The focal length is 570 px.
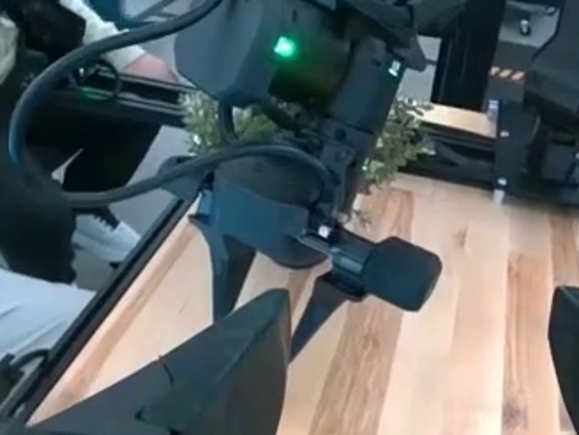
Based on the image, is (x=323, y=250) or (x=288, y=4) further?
(x=323, y=250)

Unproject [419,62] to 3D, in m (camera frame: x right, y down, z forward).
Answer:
(0.080, -0.094, 0.341)

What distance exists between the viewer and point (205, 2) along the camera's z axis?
278 mm

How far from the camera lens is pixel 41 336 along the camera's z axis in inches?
20.24

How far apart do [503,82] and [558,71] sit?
2280 millimetres

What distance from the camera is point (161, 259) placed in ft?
1.770

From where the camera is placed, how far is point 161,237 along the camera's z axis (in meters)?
0.561

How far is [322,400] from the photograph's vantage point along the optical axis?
0.421 metres

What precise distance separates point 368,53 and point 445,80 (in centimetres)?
73.9

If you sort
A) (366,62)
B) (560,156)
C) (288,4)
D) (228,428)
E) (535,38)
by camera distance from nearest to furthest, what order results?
(228,428)
(288,4)
(366,62)
(560,156)
(535,38)

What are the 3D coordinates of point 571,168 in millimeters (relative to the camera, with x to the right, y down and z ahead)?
(307, -53, 587)

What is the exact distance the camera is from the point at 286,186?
1.034 feet

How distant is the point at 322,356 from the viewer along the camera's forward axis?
1.485 feet

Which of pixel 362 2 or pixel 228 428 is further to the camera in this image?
pixel 362 2

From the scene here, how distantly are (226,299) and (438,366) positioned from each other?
0.181 metres

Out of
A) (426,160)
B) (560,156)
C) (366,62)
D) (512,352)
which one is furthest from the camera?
(426,160)

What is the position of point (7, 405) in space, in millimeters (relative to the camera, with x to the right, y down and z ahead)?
(-190, 128, 419)

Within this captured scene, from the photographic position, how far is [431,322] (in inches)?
18.78

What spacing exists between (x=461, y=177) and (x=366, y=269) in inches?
13.76

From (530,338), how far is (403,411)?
0.449ft

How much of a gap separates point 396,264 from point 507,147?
0.391 m

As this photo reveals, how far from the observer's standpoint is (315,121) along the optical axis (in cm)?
32.5

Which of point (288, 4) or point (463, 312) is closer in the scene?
point (288, 4)
